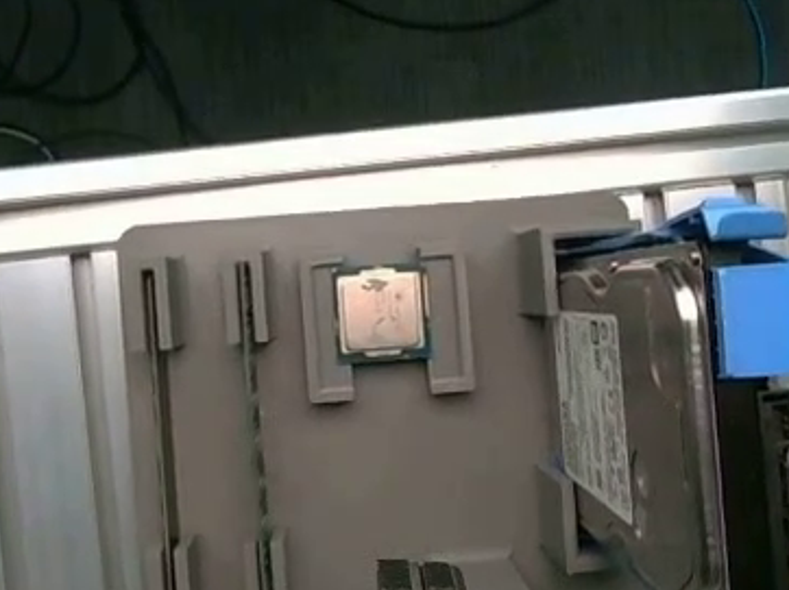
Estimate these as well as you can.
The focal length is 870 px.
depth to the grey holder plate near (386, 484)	34.4 cm.
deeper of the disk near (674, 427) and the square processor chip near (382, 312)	The square processor chip.
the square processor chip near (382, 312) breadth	3.3 cm.
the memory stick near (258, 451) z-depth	33.9 cm.
